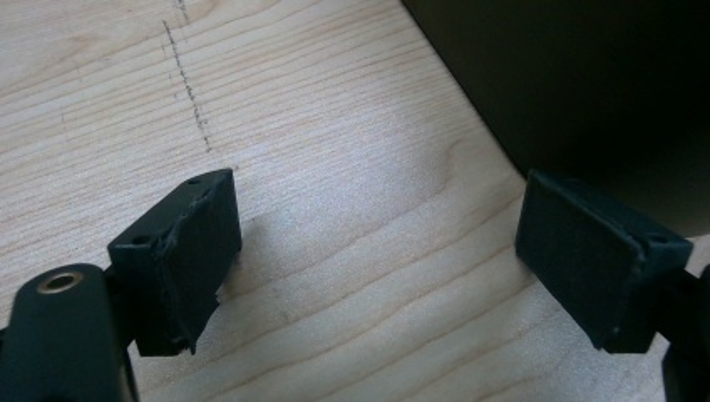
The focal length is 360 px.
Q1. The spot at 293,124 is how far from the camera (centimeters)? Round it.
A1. 12 centimeters

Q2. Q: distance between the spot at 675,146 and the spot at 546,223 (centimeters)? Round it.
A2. 3 centimeters

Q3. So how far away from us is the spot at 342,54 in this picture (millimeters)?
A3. 134 millimeters

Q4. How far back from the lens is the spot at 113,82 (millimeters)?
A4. 125 millimeters

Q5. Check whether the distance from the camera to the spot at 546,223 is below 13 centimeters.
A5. yes

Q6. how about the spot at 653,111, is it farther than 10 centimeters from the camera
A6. no

